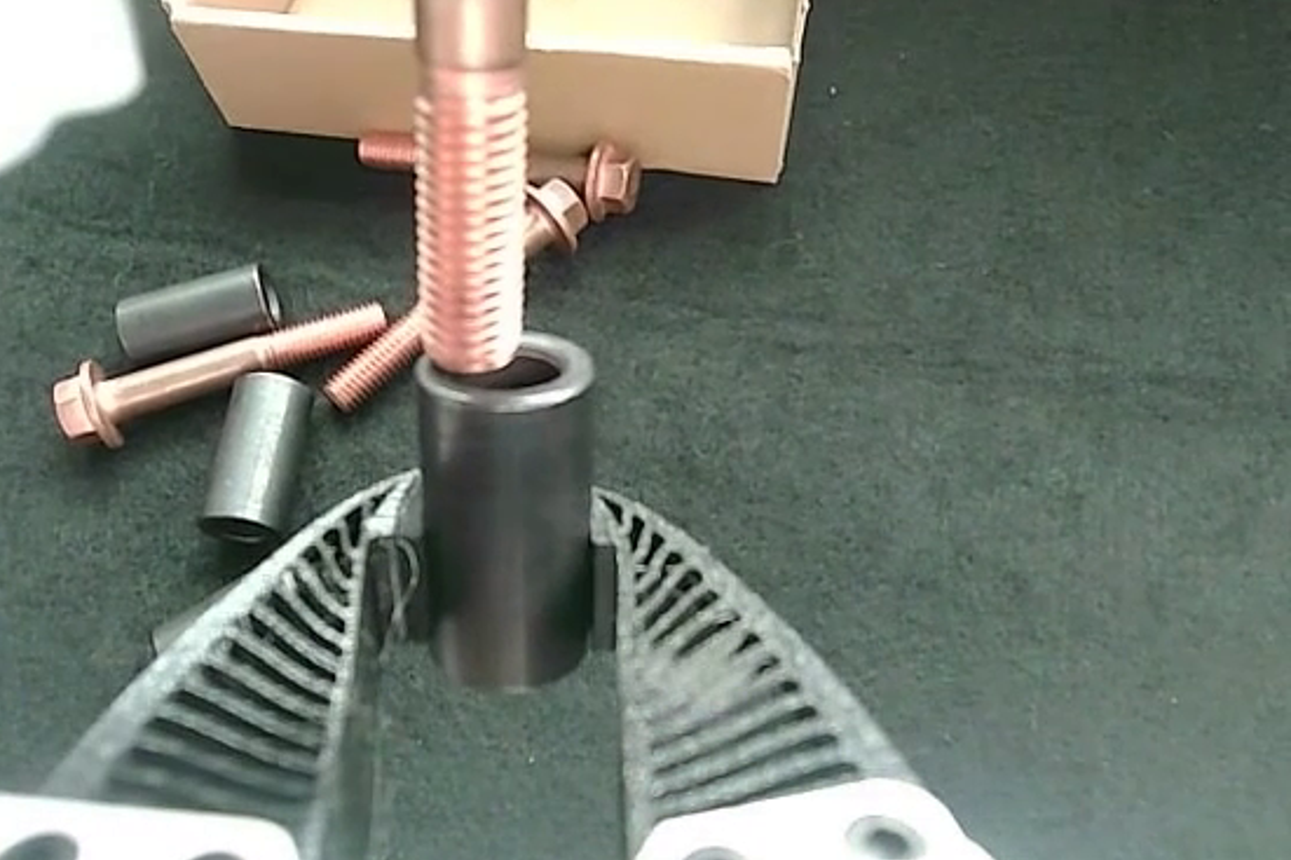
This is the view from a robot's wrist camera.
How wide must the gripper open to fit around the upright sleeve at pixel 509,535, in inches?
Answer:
Looks like 0.7 in.
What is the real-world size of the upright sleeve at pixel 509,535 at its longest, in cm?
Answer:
Maybe 3.7 cm.
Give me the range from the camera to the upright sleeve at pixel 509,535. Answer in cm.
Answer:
I'd say 11.4 cm.
